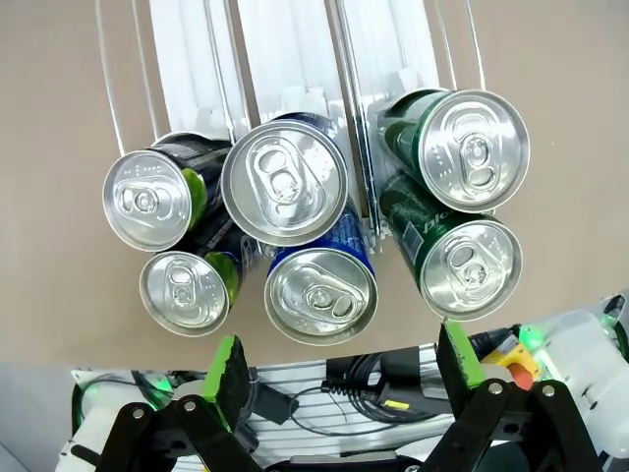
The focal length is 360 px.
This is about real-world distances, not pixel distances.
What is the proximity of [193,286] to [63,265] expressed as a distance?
25.6 centimetres

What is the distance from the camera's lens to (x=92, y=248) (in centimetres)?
31.3

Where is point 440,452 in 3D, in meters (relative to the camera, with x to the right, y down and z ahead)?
(0.033, 0.056, 0.077)

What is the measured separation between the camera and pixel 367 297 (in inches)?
6.25

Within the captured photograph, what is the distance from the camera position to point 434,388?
502 millimetres

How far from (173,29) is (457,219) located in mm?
251

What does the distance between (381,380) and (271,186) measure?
17.70 inches

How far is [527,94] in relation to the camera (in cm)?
24.7

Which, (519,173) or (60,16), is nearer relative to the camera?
(519,173)

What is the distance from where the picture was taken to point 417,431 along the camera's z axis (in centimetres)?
57.7

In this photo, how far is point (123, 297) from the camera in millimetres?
331

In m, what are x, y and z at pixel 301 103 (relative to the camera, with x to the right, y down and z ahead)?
(-0.009, -0.101, 0.253)

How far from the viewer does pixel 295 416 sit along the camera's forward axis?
1.870ft

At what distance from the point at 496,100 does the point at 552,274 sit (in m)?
0.263

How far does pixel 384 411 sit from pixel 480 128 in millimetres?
534

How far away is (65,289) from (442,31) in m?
0.453

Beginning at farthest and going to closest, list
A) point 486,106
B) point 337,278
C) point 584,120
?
point 584,120
point 337,278
point 486,106

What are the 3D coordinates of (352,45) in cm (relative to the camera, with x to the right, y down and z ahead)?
(2.9, -14.5, 23.9)

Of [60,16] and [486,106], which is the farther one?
[60,16]

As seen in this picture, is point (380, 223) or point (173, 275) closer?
point (173, 275)

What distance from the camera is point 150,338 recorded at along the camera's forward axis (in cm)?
34.7

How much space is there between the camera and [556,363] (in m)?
0.446

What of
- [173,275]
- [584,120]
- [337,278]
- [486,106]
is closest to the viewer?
[486,106]
